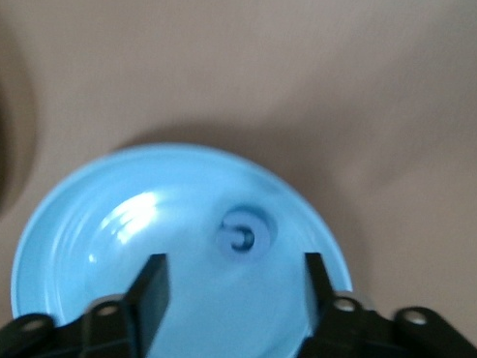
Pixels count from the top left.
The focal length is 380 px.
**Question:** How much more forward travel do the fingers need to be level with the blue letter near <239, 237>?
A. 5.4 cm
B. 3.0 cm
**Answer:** A

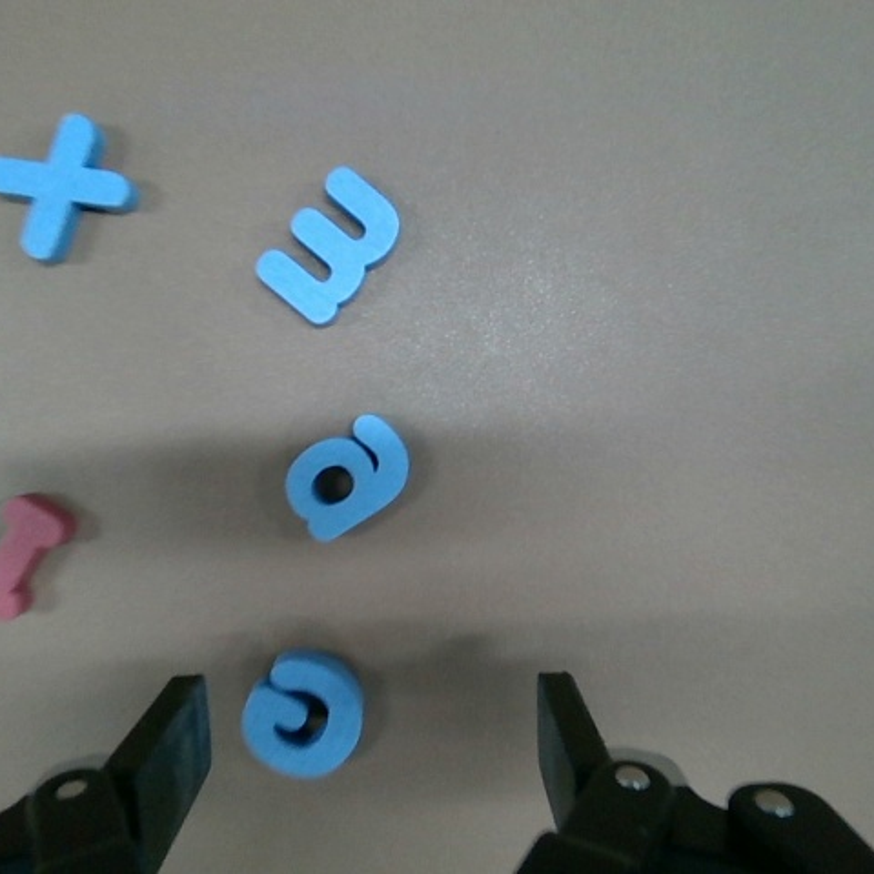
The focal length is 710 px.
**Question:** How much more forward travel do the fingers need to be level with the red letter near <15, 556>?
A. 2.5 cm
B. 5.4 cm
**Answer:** A

